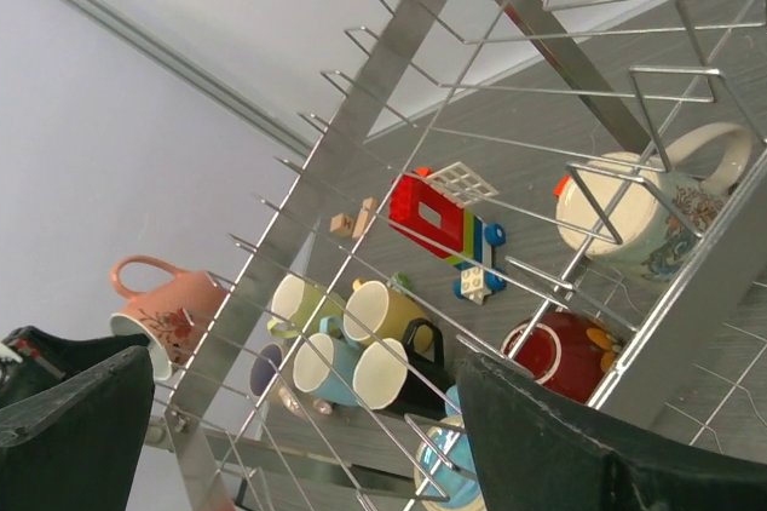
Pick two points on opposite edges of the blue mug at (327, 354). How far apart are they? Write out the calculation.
Actual size: about 11.5 cm
Endpoints: (325, 399), (330, 316)
Apparent size = sqrt((330 - 325)^2 + (399 - 316)^2) = 83 px
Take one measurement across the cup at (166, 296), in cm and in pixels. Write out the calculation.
Actual size: about 9.1 cm
Endpoints: (129, 335), (192, 271)
Apparent size = sqrt((192 - 129)^2 + (335 - 271)^2) = 90 px
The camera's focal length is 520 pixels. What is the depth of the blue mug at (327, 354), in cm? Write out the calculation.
Distance = focal length * actual size / apparent size = 520 * 11.5 / 83 = 72.0 cm
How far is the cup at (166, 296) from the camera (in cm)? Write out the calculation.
Distance = focal length * actual size / apparent size = 520 * 9.1 / 90 = 52.6 cm
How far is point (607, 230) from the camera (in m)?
0.353
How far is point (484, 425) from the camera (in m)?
0.126
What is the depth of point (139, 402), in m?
0.138
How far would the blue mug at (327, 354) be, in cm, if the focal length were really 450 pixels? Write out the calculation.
Distance = focal length * actual size / apparent size = 450 * 11.5 / 83 = 62.3 cm
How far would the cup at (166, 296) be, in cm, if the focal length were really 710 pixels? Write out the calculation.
Distance = focal length * actual size / apparent size = 710 * 9.1 / 90 = 71.8 cm
